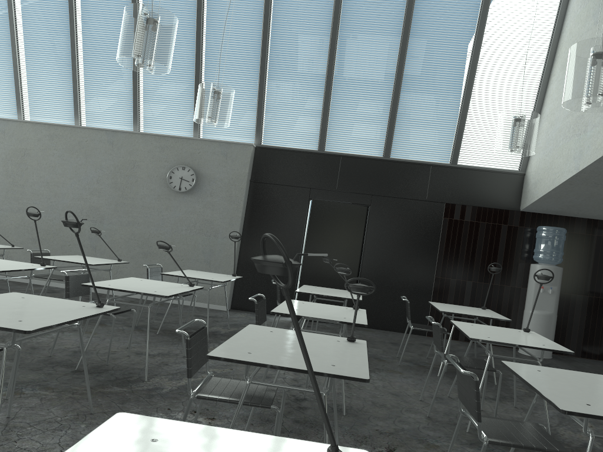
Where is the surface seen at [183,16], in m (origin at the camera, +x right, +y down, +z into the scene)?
(-1.74, -3.10, 7.71)

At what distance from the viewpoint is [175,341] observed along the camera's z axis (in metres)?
5.35

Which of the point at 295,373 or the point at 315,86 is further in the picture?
the point at 315,86

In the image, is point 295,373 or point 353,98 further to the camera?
point 353,98

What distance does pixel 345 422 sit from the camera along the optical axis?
3.57 metres

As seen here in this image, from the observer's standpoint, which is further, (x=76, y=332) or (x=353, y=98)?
(x=353, y=98)

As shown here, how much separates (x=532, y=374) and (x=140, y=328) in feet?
14.1

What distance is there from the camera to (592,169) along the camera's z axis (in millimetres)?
5539

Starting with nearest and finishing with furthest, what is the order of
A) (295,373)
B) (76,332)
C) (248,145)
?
(295,373)
(76,332)
(248,145)

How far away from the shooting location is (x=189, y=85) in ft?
26.2

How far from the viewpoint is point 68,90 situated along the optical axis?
830cm

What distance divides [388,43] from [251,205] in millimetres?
3101

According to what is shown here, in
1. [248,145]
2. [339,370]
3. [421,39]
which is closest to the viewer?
[339,370]

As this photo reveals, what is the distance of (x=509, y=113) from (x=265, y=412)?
342 centimetres

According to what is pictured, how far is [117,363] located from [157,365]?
0.32m

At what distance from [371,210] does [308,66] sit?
2.32m

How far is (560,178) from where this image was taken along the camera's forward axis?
6165 mm

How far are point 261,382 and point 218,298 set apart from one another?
556 cm

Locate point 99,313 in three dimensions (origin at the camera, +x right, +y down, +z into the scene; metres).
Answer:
(-1.12, 0.49, 2.90)

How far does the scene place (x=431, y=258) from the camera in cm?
769

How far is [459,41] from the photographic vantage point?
728cm

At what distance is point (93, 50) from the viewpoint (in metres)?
8.07

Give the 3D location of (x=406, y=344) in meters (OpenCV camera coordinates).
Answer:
(1.11, 1.24, 5.50)
